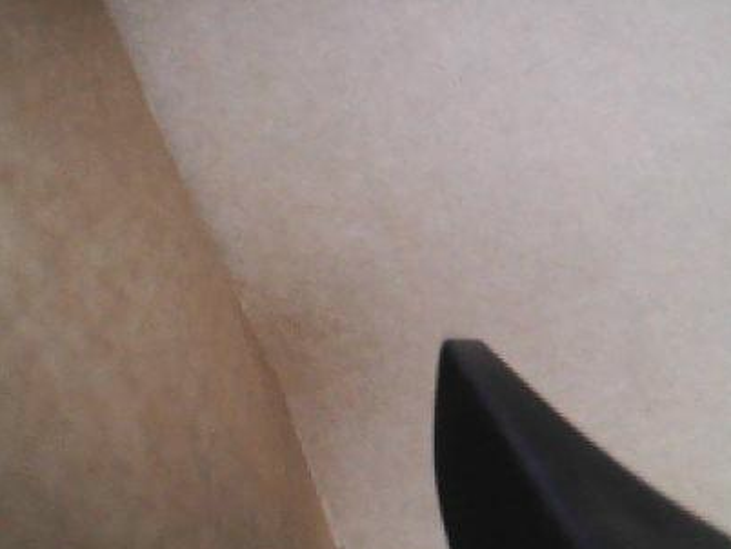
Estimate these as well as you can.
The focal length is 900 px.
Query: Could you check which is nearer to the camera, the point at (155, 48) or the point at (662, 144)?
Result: the point at (155, 48)
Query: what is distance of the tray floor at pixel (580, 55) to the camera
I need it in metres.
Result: 0.150 m
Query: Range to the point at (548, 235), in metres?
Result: 0.159 m
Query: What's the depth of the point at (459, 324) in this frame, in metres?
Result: 0.161 m
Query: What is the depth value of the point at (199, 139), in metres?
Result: 0.136 m
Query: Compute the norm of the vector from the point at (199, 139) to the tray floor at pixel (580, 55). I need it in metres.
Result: 0.064 m
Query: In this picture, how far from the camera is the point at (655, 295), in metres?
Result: 0.163 m
